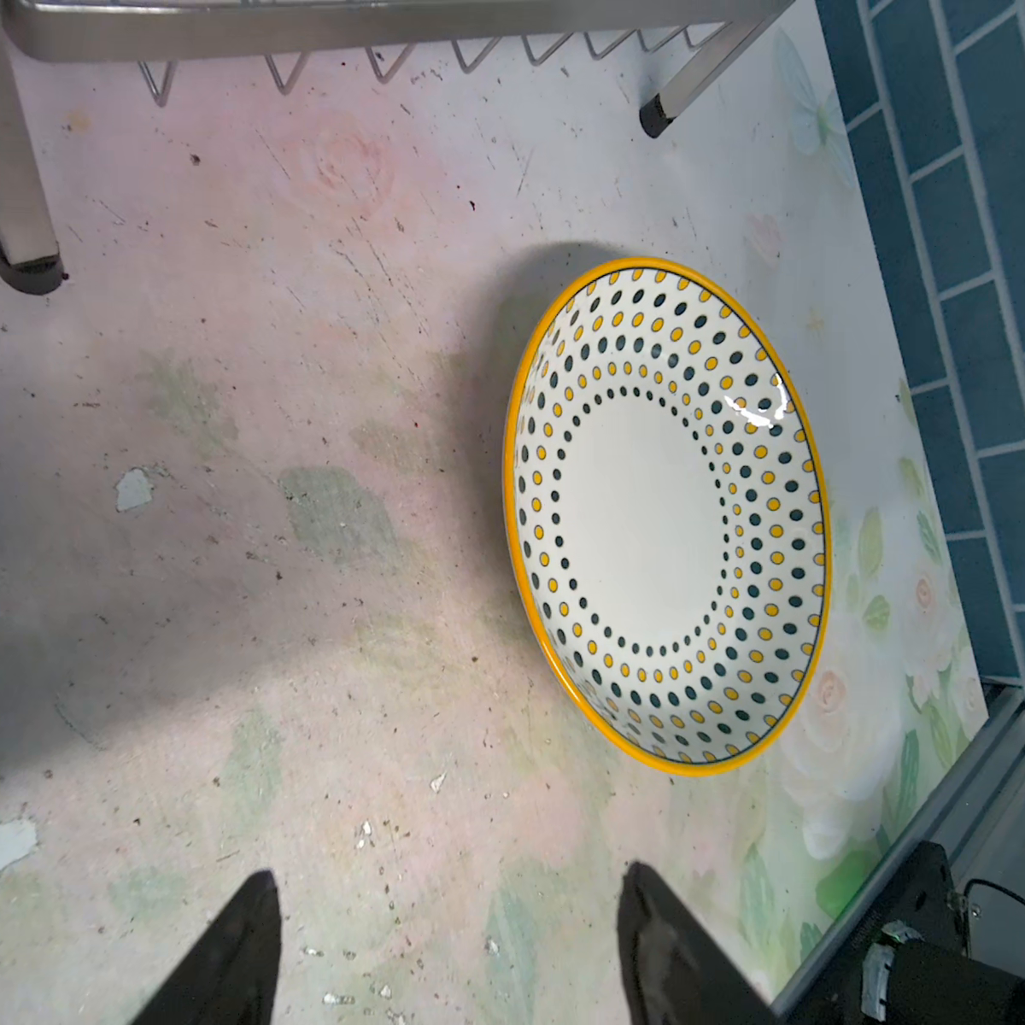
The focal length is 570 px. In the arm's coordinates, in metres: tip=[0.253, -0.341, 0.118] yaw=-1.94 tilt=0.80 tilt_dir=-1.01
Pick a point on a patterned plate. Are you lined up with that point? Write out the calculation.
Patterned plate: at (665, 510)
Where the gripper would land, going straight down: (278, 761)
Gap right in the picture ≈ 0.176 m
Gap up in the picture ≈ 0.092 m
Picture right, in the arm's axes = (cos(yaw), sin(yaw)) = (cos(-1.94), sin(-1.94)) = (-0.361, -0.933)
Picture up, in the arm's axes = (-sin(yaw), cos(yaw)) = (0.933, -0.361)
Move = gap right × picture right + gap up × picture up = 0.176 × (-0.361, -0.933) + 0.092 × (0.933, -0.361) = (0.022, -0.197) m
New position = tip + move = (0.253, -0.341) + (0.022, -0.197) = (0.275, -0.538) m
Length of the move = √(0.022² + (-0.197)²) = 0.198 m
Lined up (within 0.02 m)? 0.198 ≥ 0.02, so no
